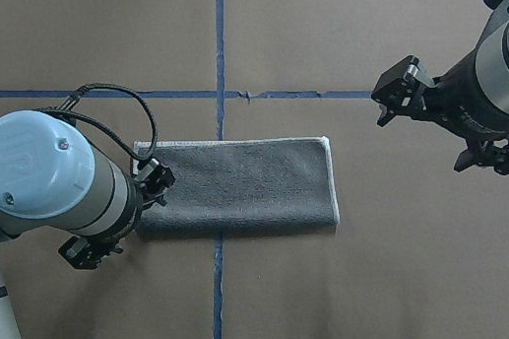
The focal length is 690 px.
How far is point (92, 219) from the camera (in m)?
0.576
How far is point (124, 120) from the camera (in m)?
0.881
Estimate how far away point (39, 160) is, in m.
0.484
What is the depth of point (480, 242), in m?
0.829
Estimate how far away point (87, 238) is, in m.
0.707
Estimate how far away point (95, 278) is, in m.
0.813
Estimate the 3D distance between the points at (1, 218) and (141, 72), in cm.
43.1
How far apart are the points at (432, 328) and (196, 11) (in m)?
0.511
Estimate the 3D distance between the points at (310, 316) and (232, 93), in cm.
30.3
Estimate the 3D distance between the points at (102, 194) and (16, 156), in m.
0.095
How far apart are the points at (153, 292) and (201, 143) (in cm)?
19.3
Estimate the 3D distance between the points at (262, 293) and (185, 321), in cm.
9.5
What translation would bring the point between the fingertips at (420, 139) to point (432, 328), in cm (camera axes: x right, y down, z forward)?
3.6, 21.3, 8.4
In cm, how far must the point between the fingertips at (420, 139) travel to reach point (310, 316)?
24.2
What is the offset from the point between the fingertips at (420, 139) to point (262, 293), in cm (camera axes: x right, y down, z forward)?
-16.0, 17.5, 9.6
